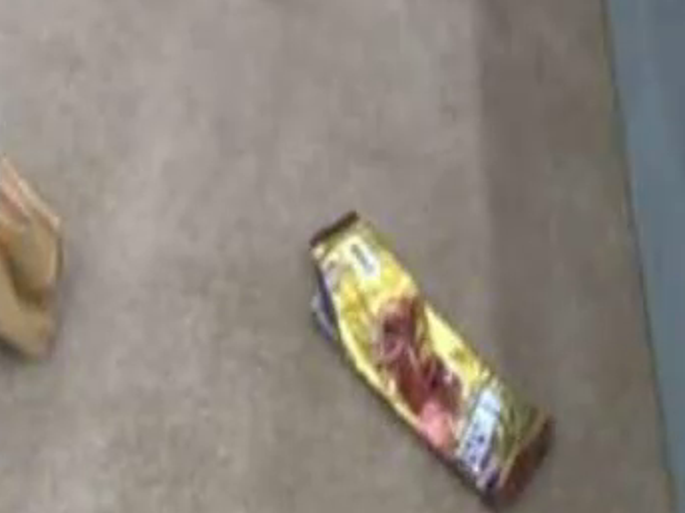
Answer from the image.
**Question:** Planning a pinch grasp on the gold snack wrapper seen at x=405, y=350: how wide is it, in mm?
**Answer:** 71 mm

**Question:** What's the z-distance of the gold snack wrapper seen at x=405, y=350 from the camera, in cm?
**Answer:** 70.6 cm

